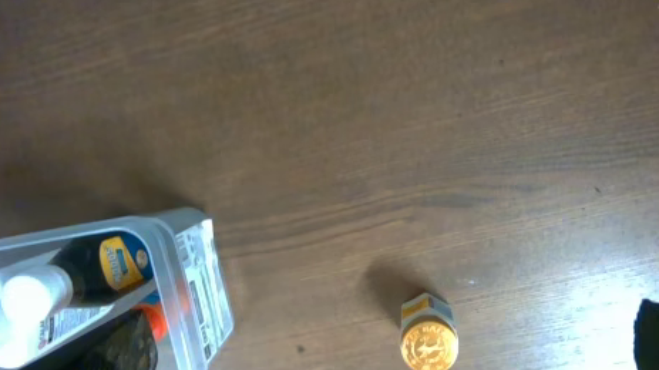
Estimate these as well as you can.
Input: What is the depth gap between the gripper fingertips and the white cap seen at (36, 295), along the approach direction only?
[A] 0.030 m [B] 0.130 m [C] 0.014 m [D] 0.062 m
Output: [B] 0.130 m
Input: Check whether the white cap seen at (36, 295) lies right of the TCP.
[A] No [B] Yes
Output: [A] No
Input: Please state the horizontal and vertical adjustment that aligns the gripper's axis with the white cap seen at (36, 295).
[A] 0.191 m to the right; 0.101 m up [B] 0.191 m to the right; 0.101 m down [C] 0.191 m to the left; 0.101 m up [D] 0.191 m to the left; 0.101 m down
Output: [D] 0.191 m to the left; 0.101 m down
